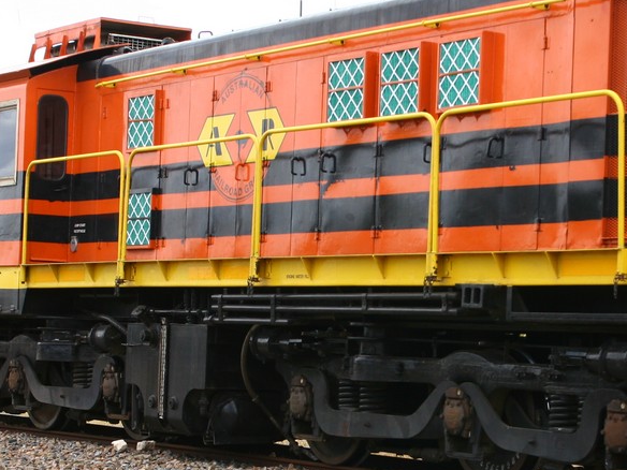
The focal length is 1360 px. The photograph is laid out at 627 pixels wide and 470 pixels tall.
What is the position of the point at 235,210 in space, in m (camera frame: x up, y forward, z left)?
(0.22, 12.89, 0.73)

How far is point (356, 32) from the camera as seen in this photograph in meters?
12.0

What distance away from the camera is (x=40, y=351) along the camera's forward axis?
14800 millimetres

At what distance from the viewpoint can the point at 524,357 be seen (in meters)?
10.3

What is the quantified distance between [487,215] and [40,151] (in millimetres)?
6303

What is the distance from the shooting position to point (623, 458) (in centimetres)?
936

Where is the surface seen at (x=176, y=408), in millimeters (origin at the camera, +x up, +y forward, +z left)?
(-1663, 13062, 1310)

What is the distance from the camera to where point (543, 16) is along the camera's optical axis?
409 inches

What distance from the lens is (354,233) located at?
38.0 ft

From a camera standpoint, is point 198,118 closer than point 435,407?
No

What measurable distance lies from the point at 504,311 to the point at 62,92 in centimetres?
699

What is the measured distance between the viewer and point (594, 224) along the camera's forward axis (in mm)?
9704

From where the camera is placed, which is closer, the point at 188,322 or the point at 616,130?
the point at 616,130

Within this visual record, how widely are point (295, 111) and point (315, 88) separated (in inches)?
12.6

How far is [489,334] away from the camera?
427 inches

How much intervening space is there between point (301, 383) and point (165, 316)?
217cm

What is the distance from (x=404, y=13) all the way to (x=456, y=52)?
78 cm

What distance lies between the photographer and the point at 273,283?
39.8 feet

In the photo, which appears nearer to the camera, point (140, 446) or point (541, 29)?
point (541, 29)

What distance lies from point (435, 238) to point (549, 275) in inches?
44.9

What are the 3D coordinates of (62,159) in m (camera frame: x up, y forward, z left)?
(0.77, 14.25, 2.57)
